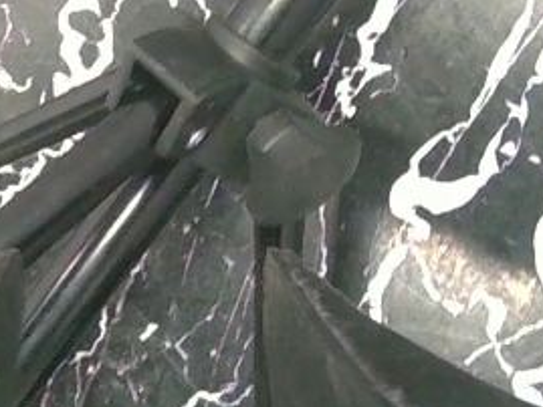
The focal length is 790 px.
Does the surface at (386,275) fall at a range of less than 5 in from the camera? Nope.
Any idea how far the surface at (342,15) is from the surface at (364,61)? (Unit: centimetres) 1.5 cm.
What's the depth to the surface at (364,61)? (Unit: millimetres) 238 mm.
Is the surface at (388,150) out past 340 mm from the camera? Nope.
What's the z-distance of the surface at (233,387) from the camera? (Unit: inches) 10.8 in.
